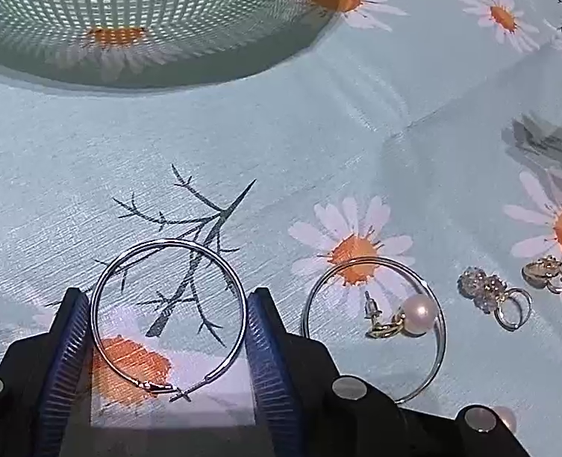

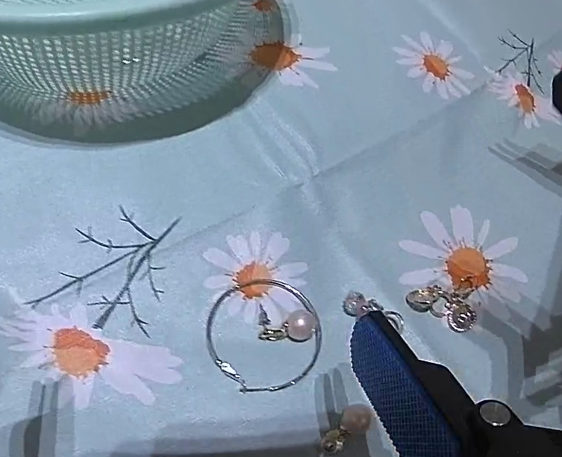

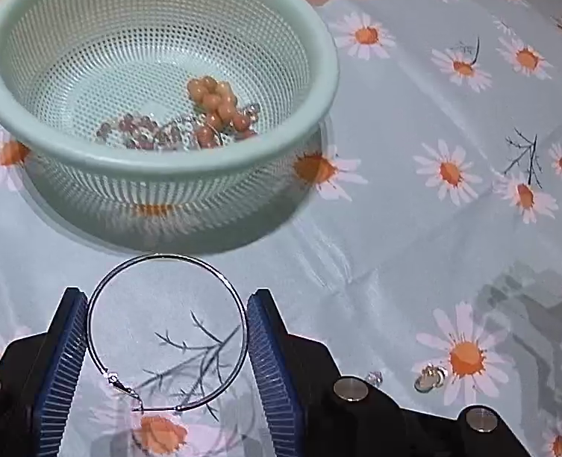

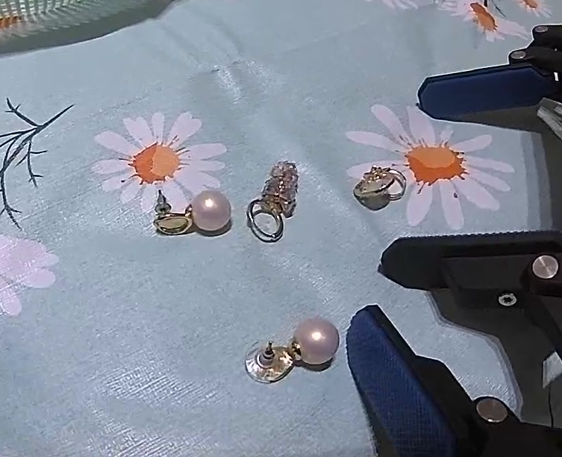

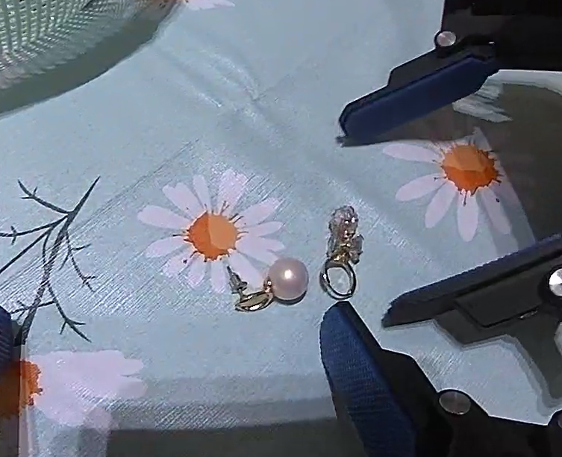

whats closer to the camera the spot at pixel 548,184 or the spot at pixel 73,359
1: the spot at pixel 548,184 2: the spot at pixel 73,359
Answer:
2
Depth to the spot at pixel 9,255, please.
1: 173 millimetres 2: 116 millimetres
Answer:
2
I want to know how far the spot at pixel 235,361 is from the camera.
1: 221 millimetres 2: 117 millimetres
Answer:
2
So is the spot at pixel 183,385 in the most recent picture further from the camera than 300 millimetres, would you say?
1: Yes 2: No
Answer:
2
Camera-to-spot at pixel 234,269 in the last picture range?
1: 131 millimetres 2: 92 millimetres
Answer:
1
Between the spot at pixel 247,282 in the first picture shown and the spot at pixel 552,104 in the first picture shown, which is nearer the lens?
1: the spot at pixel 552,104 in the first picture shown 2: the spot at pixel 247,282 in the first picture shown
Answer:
2
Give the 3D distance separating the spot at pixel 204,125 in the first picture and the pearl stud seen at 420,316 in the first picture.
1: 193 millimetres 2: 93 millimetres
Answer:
2
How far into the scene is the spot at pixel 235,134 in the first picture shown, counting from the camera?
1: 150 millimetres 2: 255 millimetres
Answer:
1
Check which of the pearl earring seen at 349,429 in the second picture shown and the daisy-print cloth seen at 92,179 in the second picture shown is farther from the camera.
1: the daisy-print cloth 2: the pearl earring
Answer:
1
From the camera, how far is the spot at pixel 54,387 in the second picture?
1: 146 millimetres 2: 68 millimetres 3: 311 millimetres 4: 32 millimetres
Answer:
1
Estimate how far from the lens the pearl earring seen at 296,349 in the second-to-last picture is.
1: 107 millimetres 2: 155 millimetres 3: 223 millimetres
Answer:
1
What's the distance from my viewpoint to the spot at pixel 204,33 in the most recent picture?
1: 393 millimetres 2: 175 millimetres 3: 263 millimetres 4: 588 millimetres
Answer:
2
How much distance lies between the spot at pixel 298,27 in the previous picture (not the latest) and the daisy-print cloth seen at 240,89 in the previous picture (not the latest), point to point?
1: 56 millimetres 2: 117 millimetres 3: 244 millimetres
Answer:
1
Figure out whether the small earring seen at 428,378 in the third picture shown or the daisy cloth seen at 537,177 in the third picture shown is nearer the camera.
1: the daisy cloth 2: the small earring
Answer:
2
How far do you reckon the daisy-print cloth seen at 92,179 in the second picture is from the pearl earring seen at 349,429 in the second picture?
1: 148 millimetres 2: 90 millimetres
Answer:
1
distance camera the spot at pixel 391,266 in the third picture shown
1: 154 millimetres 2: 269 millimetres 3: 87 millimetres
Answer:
2
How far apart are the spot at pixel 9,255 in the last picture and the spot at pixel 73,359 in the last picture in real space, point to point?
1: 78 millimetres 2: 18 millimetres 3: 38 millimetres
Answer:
3
